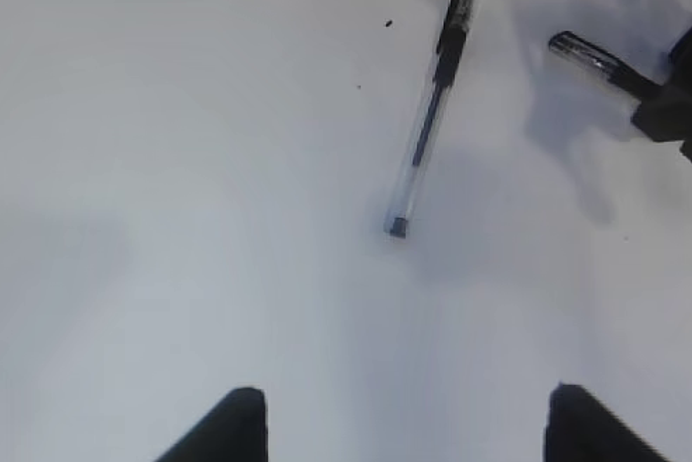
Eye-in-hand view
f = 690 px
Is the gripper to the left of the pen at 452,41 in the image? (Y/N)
Y
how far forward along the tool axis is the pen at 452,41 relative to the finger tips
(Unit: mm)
270 mm
